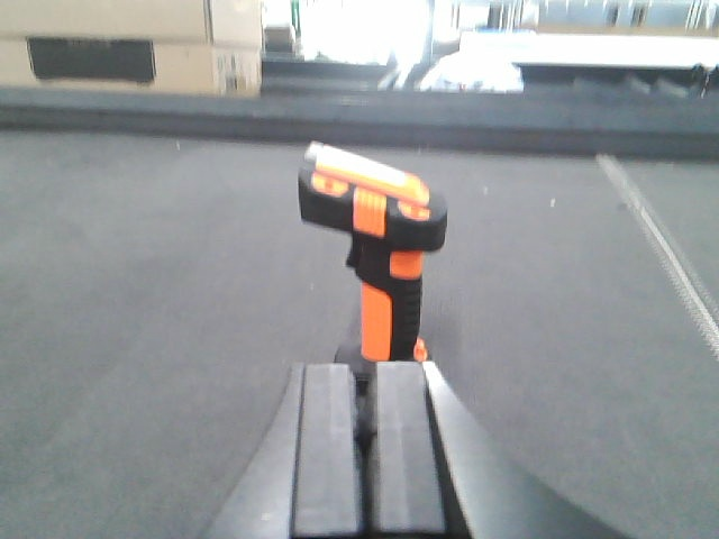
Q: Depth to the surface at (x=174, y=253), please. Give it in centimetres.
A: The surface at (x=174, y=253) sits about 65.7 cm away.
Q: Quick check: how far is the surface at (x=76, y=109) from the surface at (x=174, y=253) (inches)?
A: About 23.2 in, straight-line.
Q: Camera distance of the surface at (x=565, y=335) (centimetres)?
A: Looks like 50.8 cm.
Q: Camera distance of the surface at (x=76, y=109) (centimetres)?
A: It's roughly 106.6 cm from the lens.
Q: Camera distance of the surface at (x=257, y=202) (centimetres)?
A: 78.7 cm.
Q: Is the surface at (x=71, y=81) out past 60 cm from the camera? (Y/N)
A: Y
